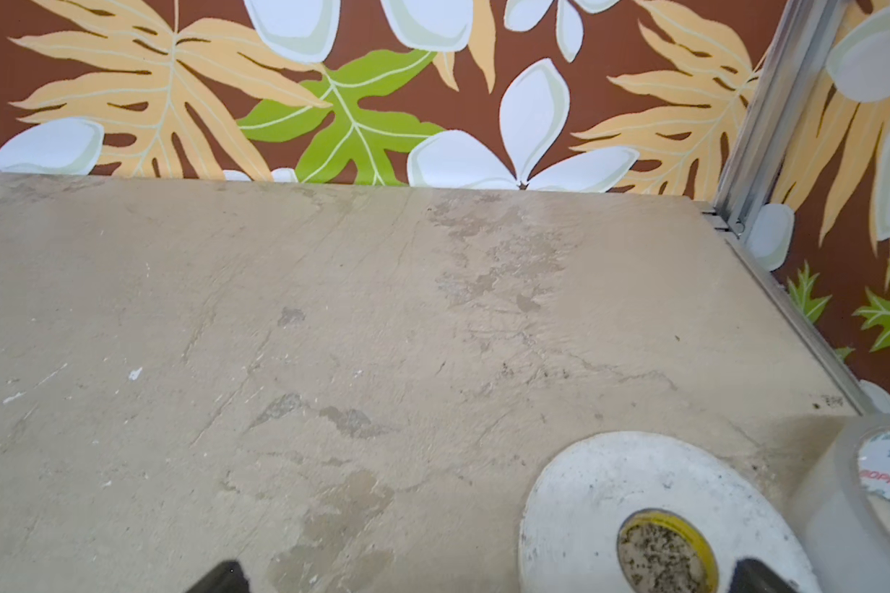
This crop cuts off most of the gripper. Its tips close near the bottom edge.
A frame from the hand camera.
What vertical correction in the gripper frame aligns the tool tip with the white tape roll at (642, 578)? 9.3 centimetres down.
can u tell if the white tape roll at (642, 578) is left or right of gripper Right.
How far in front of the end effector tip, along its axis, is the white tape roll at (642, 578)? 7.1 centimetres.
